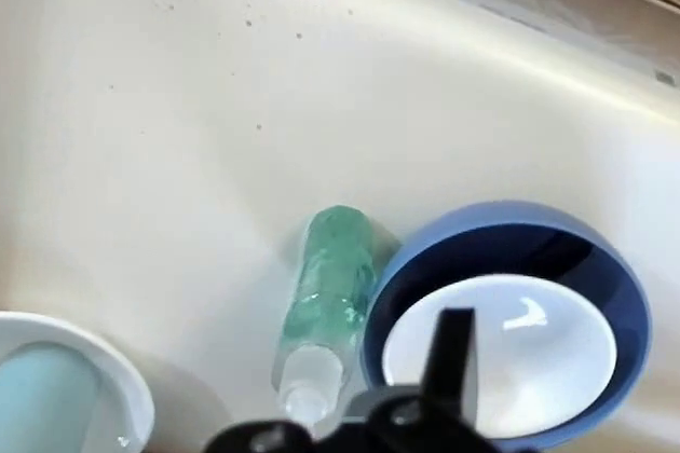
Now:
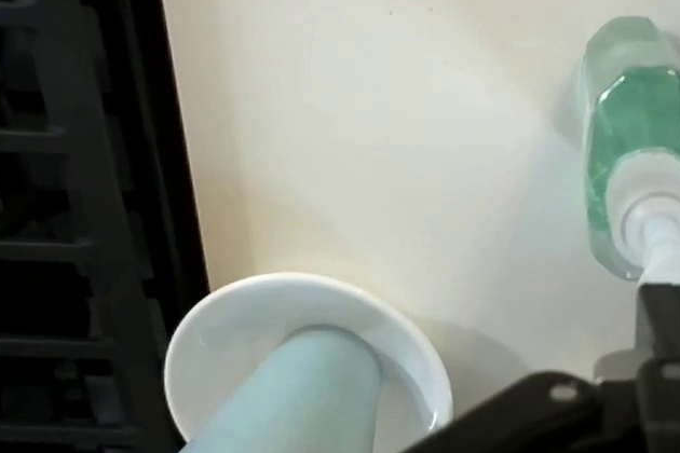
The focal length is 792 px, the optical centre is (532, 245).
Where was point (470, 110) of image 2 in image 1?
[219, 228]
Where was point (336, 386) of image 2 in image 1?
[58, 406]
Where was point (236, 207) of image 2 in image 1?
[4, 244]
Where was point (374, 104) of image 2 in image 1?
[144, 205]
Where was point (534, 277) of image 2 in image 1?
[240, 345]
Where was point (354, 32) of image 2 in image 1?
[142, 155]
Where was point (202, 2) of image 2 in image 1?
[18, 100]
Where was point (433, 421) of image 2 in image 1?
[131, 435]
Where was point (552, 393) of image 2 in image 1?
on the gripper
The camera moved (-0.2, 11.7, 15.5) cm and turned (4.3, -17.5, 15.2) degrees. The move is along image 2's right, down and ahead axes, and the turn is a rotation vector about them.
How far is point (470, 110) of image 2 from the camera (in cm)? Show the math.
In image 1: (219, 228)
Lens distortion: small
Without the rotation = (219, 228) rotated by (-4.3, 17.5, -15.2) degrees = (486, 333)
Parallax in y = 333 − 110 = 223 px
Pixels from centre = 333 − 245 = 88 px
Depth = (focal length × move down − pixels from centre × move ahead) ÷ parallax = (792 × 11.7 − 88 × 15.5) ÷ 223 = (9266.4 − 1364) ÷ 223 = 7902.4 ÷ 223 = 35.4 cm
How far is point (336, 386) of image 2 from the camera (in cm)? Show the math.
In image 1: (58, 406)
Lens distortion: small
Without the rotation = (58, 406) rotated by (-4.3, 17.5, -15.2) degrees = (393, 526)
Parallax in y = 526 − 386 = 140 px
Pixels from centre = 526 − 245 = 281 px
Depth = (focal length × move down − pixels from centre × move ahead) ÷ parallax = (792 × 11.7 − 281 × 15.5) ÷ 140 = (9266.4 − 4355.5) ÷ 140 = 4910.9 ÷ 140 = 35.1 cm
